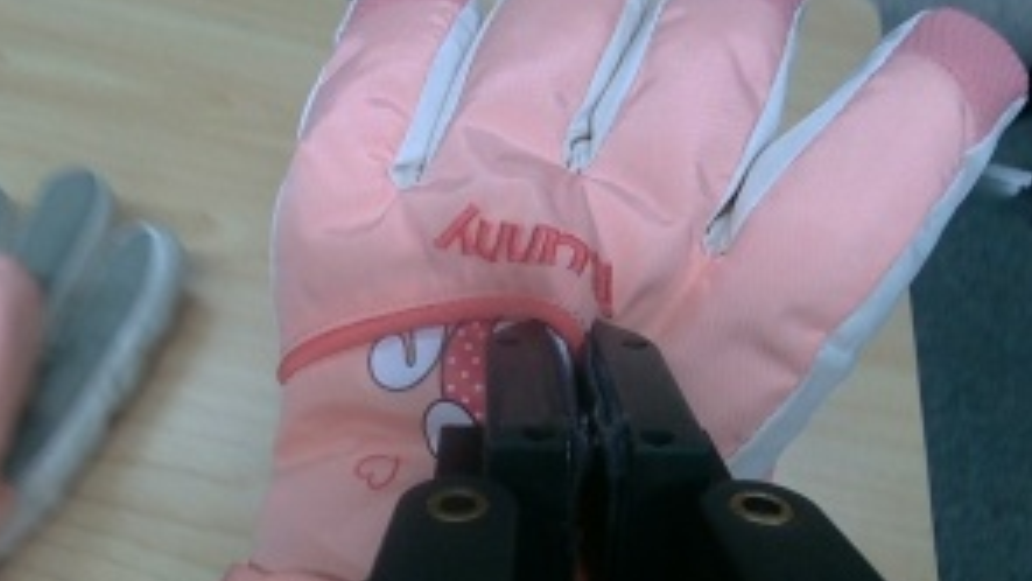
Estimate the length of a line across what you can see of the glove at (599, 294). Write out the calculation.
Real size ≈ 10.9 cm
Opposite edges: (274, 245), (866, 335)
Size in pixels = √((866 - 274)² + (335 - 245)²) = 599 px
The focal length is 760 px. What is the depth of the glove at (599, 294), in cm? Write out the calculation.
Depth = focal length · real size / size in pixels = 760 · 10.9 / 599 = 13.8 cm
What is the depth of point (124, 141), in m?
0.304
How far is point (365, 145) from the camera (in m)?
0.150
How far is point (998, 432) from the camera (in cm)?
100.4
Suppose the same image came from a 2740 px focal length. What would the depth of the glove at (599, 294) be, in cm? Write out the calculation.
Depth = focal length · real size / size in pixels = 2740 · 10.9 / 599 = 49.9 cm
